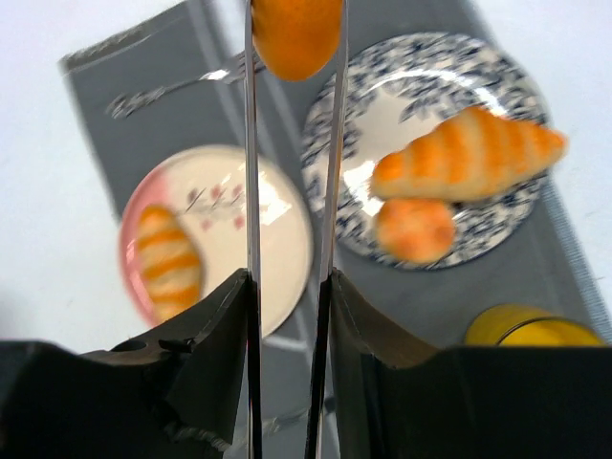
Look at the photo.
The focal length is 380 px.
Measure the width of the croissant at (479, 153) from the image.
69 millimeters
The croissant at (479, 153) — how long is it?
128 millimeters
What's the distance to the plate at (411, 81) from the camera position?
355 millimeters
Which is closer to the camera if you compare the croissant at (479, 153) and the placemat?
the croissant
